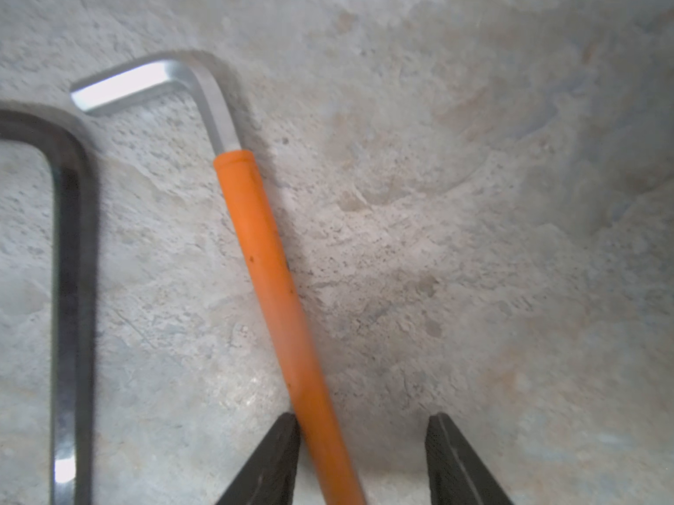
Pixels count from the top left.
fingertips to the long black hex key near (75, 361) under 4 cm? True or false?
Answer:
False
